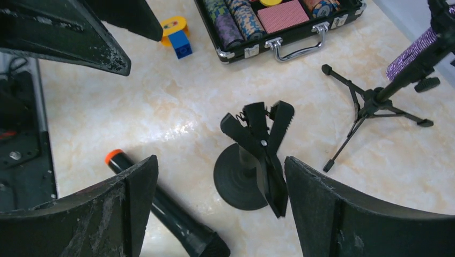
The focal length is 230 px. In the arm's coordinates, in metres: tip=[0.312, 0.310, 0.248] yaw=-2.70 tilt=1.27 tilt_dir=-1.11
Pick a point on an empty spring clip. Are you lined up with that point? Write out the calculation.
Empty spring clip: at (261, 140)
Where the gripper would land, going straight down: (230, 200)
Error right in the image ≈ 0.026 m
Error up in the image ≈ 0.015 m
Image right, in the arm's axes = (cos(yaw), sin(yaw)) = (cos(-2.70), sin(-2.70)) = (-0.904, -0.427)
Image up, in the arm's axes = (-sin(yaw), cos(yaw)) = (0.427, -0.904)
Move = error right × image right + error up × image up = 0.026 × (-0.904, -0.427) + 0.015 × (0.427, -0.904) = (-0.017, -0.025) m
New position = tip + move = (0.312, 0.310) + (-0.017, -0.025) = (0.295, 0.285) m
Distance to move = √((-0.017)² + (-0.025)²) = 0.030 m
Lined up (within 0.02 m)? 0.030 ≥ 0.02, so no
